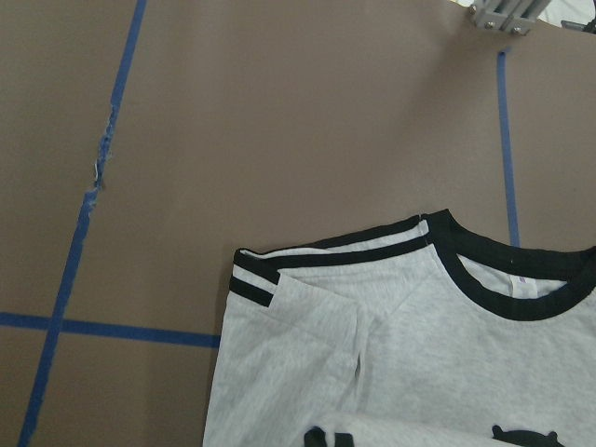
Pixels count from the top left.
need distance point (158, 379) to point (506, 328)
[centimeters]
30.5 cm

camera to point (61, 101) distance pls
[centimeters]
40.7 cm

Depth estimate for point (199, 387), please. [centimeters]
34.6 cm

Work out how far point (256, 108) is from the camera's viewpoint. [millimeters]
432 mm

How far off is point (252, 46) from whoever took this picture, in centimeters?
45.4 cm

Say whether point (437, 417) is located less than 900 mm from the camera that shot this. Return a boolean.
true

